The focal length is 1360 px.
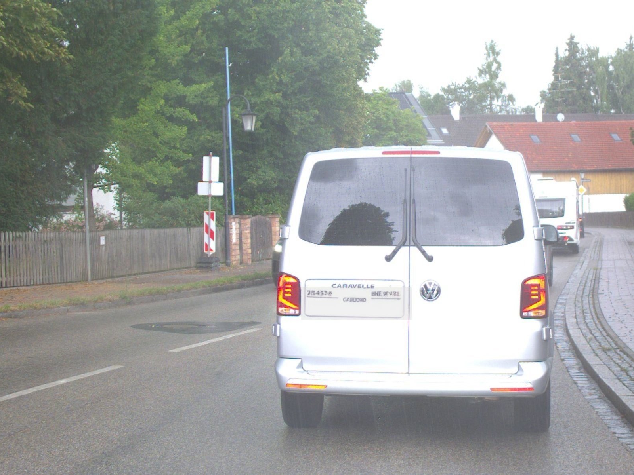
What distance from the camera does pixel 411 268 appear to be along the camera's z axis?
28.1 feet

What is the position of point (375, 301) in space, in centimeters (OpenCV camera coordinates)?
(37, 40, 862)

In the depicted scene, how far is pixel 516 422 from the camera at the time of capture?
839 centimetres

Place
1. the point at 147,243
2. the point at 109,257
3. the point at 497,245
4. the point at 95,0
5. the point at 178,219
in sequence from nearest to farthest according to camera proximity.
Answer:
the point at 497,245 < the point at 95,0 < the point at 109,257 < the point at 147,243 < the point at 178,219

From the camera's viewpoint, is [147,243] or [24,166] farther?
[147,243]

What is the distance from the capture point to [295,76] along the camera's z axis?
138ft

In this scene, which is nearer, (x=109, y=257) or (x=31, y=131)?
(x=31, y=131)

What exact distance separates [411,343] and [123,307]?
13.2 meters

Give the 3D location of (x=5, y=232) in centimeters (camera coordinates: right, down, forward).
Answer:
(-556, -8, 2430)

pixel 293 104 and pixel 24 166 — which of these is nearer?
pixel 24 166

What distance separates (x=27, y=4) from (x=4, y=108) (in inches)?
120

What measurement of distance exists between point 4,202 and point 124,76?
126 inches

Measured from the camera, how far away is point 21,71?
22.0 meters

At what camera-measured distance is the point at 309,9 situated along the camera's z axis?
43.1 metres

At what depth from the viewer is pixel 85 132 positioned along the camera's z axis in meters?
25.5

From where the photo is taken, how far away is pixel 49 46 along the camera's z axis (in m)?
22.3

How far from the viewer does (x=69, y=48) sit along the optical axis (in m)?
23.1

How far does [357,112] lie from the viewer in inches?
1885

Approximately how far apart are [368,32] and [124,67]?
26.1m

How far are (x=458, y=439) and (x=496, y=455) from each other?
252 mm

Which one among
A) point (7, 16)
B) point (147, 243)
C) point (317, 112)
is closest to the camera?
point (7, 16)

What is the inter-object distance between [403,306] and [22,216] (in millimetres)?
17034

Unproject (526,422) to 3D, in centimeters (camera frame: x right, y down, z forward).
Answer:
(129, 114, 839)
